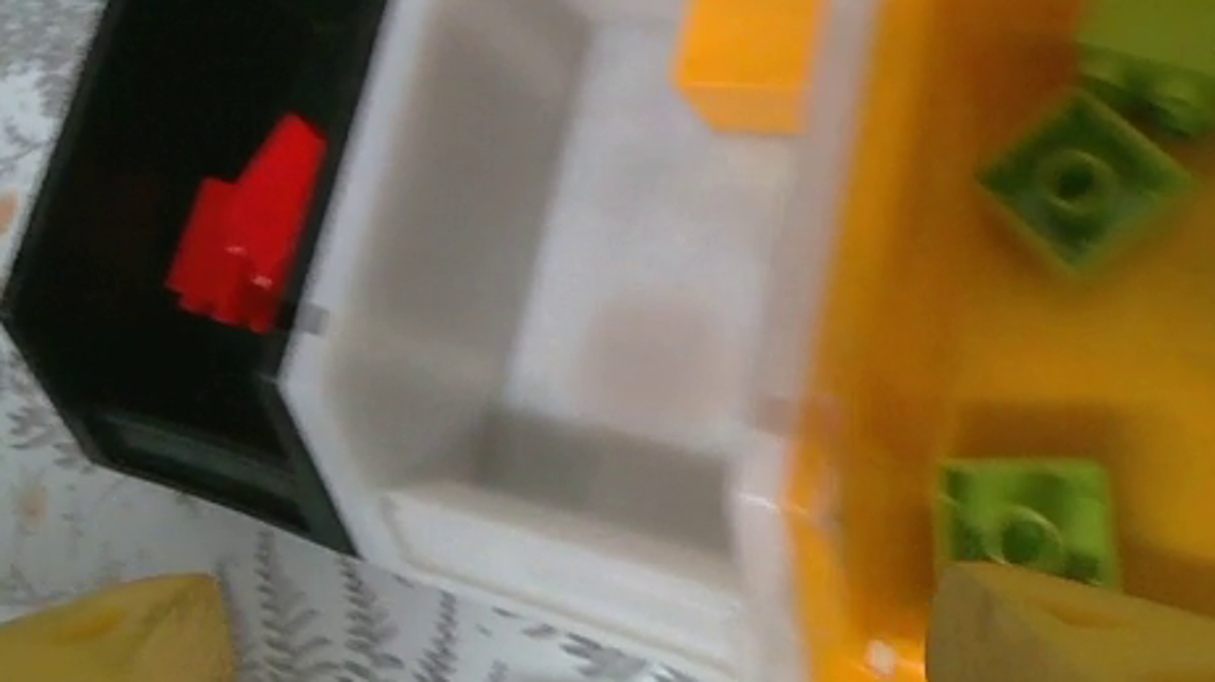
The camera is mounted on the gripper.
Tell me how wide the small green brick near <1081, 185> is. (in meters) Around 0.033 meters.
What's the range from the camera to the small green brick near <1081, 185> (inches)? Around 8.9 inches.
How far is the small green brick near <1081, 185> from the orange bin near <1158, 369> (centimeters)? Around 4.3 centimeters.
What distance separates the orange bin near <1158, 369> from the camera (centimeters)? Around 22.2 centimeters.
